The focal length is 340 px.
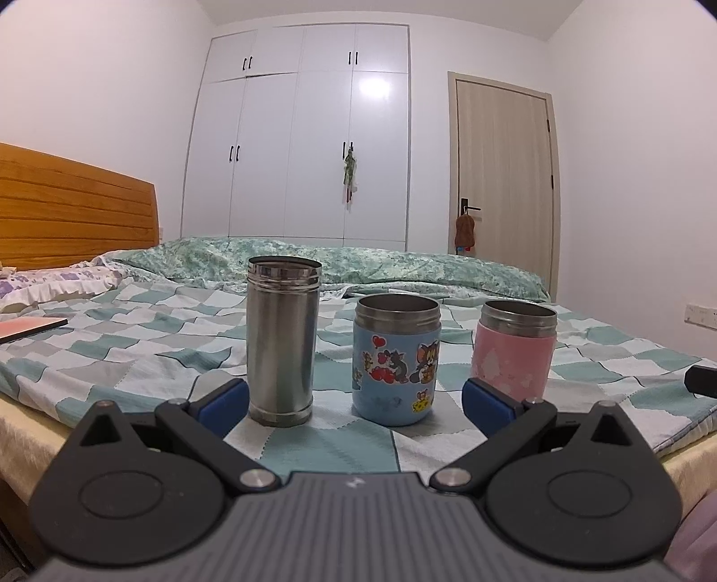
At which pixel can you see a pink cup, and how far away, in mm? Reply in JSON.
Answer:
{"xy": [515, 349], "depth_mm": 274}

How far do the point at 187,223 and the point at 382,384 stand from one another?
258.7 cm

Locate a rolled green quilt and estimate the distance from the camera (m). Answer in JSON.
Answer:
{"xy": [358, 264], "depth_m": 1.191}

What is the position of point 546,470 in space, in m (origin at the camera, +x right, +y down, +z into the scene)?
(0.039, 0.036, 0.055)

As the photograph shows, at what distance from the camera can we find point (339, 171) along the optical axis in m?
2.286

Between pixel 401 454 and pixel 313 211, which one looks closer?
pixel 401 454

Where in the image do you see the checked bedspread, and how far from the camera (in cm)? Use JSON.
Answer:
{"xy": [134, 340], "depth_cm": 47.3}

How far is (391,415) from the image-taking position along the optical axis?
0.962 ft

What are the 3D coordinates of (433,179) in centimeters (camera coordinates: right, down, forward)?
(54.5, -85.7, 227.8)

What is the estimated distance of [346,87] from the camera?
2201 millimetres

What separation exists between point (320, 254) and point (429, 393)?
3.389 feet

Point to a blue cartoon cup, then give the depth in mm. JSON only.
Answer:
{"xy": [395, 358], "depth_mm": 279}

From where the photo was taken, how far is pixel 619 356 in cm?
46.1

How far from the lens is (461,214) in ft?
7.550

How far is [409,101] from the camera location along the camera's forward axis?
2205 millimetres

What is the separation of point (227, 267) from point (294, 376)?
1027 mm

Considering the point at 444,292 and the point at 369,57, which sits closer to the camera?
the point at 444,292

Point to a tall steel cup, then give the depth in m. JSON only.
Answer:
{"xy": [282, 340], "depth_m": 0.268}

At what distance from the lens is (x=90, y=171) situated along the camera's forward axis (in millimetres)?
1229

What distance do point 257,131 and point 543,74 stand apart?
2.509 m

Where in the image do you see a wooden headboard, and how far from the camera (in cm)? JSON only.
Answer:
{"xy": [75, 215], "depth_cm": 115.2}

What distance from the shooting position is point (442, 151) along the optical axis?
2.249 metres

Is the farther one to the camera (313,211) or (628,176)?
(313,211)
